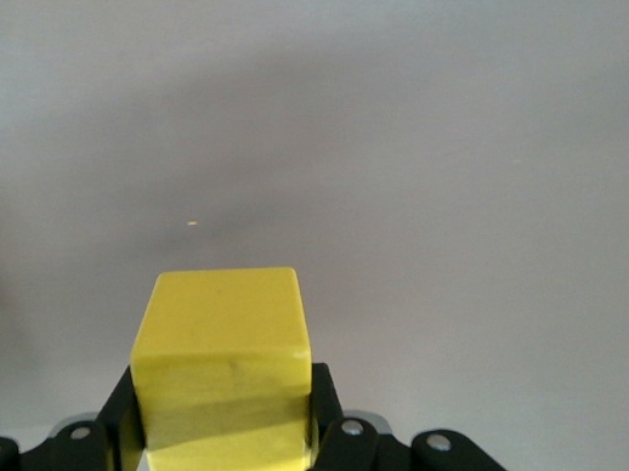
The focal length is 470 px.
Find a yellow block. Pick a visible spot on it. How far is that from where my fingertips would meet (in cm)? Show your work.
Where the fingertips would meet: pixel (228, 385), depth: about 16.4 cm
Yellow block: pixel (222, 345), depth: about 12.7 cm
Ahead = object depth - fingertip depth = 12.7 - 16.4 = -3.7 cm
Right of the fingertips: about 0.1 cm
Down from the fingertips: about -2.4 cm
Straight-line distance = sqrt(ahead^2 + right^2 + down^2) = sqrt((-3.7)^2 + 0.1^2 + (-2.4)^2) = 4.4 cm
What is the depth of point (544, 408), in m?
0.523
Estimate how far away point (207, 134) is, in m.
0.448
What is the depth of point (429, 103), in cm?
41.1
